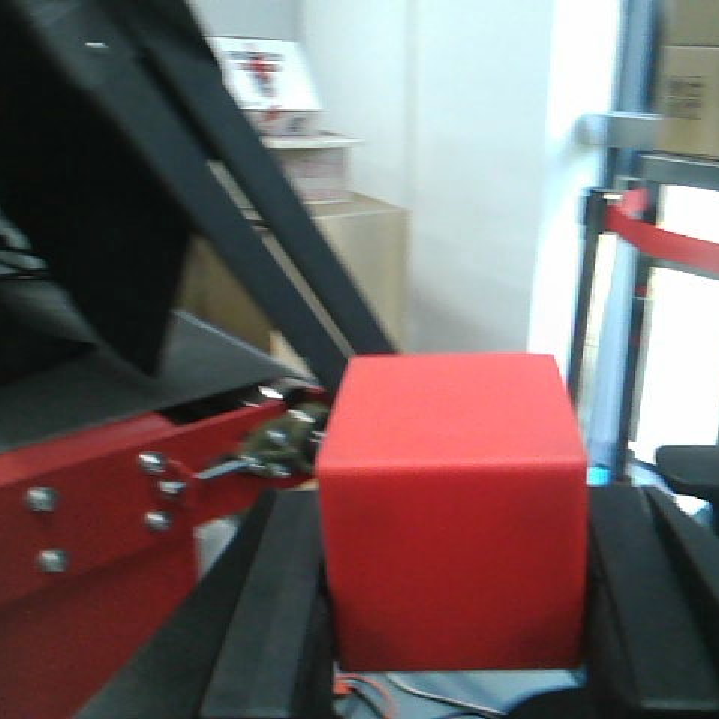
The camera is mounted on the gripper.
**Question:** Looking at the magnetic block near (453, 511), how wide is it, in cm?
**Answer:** 3.3

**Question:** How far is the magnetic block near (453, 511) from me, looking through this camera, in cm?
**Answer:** 9.1

